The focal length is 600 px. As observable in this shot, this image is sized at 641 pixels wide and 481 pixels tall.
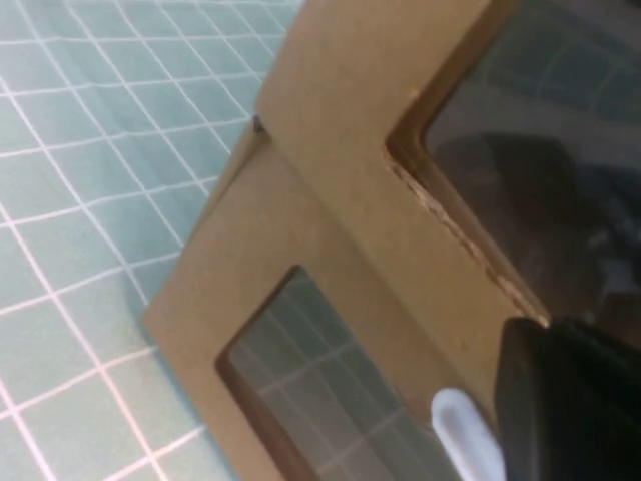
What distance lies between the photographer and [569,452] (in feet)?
0.198

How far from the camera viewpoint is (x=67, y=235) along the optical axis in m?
0.336

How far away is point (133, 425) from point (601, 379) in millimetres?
241

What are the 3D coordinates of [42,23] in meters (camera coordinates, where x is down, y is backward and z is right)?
(-0.166, -0.452, -0.200)

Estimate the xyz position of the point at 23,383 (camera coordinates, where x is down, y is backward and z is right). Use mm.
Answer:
(61, -274, -130)

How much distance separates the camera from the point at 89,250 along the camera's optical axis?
0.336 m

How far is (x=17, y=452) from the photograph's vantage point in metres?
0.254

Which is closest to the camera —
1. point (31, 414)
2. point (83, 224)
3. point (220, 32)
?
point (31, 414)

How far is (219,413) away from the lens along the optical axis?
281mm

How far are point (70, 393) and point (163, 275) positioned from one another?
87 millimetres

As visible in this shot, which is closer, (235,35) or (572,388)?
(572,388)

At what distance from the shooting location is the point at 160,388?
0.300 m

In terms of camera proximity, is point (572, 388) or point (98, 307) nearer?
point (572, 388)

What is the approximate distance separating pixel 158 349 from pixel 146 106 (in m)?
0.202

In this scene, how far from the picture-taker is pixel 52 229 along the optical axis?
0.335 metres

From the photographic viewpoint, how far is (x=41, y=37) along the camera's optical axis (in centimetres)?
44.1

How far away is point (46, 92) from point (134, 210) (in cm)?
11.2

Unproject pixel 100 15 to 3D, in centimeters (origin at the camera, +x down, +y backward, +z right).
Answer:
(-18.7, -49.2, -17.1)

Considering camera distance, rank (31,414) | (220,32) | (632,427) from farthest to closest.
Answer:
(220,32), (31,414), (632,427)

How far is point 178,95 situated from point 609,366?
424mm

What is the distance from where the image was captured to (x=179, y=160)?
1.363 ft

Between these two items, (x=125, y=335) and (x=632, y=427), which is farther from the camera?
(x=125, y=335)
